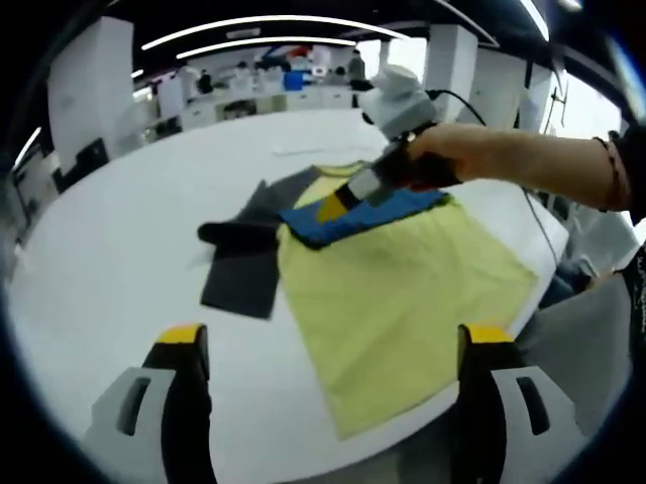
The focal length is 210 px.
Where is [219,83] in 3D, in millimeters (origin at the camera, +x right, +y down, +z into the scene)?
(-2764, -3832, 3764)

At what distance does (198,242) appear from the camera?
0.888ft

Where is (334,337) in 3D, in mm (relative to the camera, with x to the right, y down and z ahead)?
(4, 96, 190)

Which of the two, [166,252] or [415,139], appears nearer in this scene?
[415,139]

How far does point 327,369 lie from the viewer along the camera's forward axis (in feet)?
0.545

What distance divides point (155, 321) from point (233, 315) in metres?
0.107

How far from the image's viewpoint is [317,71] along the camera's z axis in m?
4.195

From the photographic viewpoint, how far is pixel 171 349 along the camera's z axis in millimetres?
61

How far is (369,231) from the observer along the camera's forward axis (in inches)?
11.85

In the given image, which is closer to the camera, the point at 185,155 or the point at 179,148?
the point at 185,155

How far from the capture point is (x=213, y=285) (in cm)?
22.0

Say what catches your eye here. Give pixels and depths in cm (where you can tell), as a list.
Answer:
- T-shirt [393,292]: 22.8 cm
- white desk [111,262]

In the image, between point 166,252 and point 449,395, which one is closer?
point 449,395

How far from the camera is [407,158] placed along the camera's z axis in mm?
189

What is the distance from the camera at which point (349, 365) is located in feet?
0.554

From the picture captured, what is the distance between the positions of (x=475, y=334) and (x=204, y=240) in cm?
28.3

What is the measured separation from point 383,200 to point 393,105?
98mm

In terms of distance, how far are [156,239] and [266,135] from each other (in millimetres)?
501
